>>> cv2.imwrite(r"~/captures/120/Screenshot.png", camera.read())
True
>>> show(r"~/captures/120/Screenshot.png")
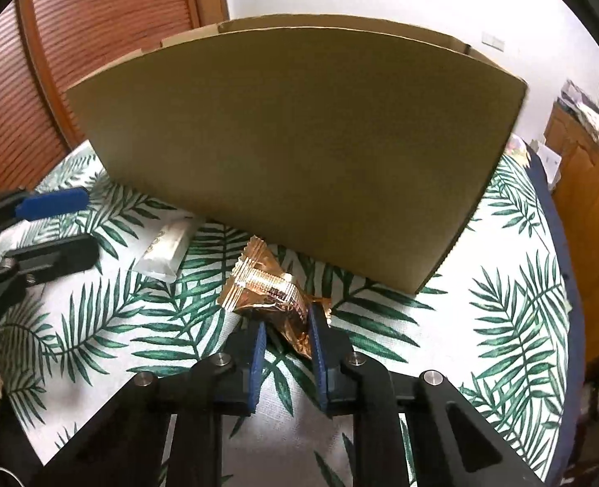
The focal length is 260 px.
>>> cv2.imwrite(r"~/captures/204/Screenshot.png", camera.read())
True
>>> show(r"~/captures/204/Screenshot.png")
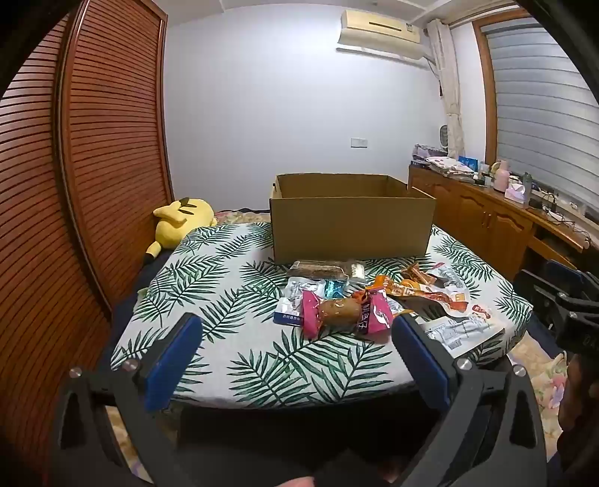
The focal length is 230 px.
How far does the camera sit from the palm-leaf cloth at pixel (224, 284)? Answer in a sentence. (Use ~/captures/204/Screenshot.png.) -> The camera is separated from the palm-leaf cloth at pixel (224, 284) by 35.9 cm.
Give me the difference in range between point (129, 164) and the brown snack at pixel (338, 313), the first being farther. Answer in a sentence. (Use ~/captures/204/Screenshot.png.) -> From the viewpoint, point (129, 164) is farther than the brown snack at pixel (338, 313) by approximately 46.7 cm.
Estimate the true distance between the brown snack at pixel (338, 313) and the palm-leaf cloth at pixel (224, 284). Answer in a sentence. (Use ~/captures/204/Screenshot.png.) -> The brown snack at pixel (338, 313) and the palm-leaf cloth at pixel (224, 284) sit about 19.5 cm from each other.
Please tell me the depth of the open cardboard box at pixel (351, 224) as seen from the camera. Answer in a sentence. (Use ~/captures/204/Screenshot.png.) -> Measured from the camera, the open cardboard box at pixel (351, 224) is 38.0 cm away.
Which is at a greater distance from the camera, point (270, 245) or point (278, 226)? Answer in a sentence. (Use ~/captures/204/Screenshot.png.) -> In terms of distance to the camera, between point (270, 245) and point (278, 226) the larger belongs to point (270, 245).
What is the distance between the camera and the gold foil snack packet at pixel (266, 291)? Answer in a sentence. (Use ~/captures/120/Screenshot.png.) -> The z-distance from the camera to the gold foil snack packet at pixel (266, 291) is 10.4 cm.
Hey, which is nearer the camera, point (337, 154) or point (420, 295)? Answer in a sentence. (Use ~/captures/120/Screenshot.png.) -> Comparing point (337, 154) with point (420, 295), the nearer to the camera is point (337, 154).
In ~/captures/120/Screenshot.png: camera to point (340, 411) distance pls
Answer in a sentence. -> The camera is separated from point (340, 411) by 6.6 cm.
